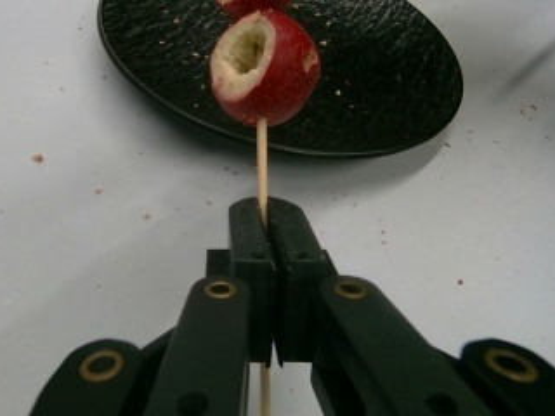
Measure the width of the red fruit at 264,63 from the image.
My estimate is 2.8 centimeters.

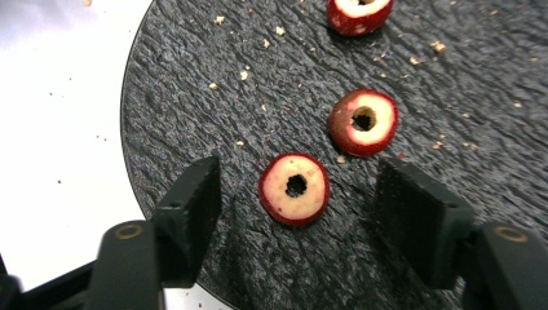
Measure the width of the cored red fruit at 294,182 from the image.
My estimate is 2.9 centimeters.

